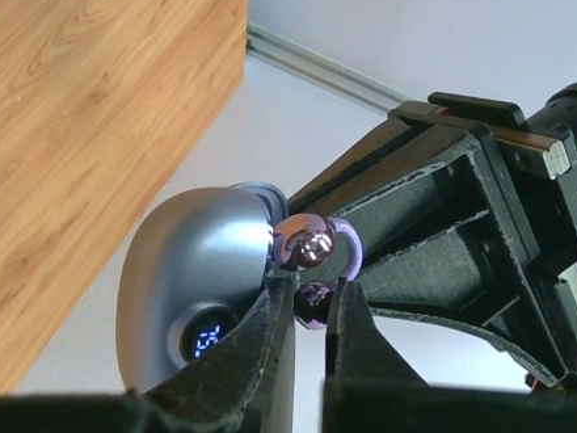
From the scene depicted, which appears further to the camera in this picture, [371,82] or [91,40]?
[371,82]

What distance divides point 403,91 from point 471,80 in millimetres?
106

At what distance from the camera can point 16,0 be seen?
0.367 m

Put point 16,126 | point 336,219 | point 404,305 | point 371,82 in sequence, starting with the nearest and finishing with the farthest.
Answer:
point 336,219 → point 404,305 → point 16,126 → point 371,82

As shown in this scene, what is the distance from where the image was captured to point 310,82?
2.838 feet

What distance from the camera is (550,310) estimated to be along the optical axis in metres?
0.173

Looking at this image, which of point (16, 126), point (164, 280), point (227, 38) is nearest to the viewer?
point (164, 280)

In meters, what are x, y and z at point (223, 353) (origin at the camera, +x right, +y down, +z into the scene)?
(-0.011, 0.023, 0.095)

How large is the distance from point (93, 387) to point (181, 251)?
0.552m

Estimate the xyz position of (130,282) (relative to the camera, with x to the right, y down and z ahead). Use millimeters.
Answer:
(-36, 15, 130)

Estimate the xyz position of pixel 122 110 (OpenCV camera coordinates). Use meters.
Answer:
(-0.158, -0.101, 0.556)

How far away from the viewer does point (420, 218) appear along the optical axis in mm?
172

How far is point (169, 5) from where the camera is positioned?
549 millimetres

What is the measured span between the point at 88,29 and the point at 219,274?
0.384 metres

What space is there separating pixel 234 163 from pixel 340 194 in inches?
24.50

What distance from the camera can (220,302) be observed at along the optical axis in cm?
13.1

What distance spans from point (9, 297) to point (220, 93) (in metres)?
0.397

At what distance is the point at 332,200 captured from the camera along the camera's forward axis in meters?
0.167

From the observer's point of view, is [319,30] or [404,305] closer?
[404,305]

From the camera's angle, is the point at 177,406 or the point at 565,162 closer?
the point at 177,406

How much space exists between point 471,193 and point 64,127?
0.401 m

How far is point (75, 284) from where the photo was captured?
0.632m

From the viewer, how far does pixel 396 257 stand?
171 mm
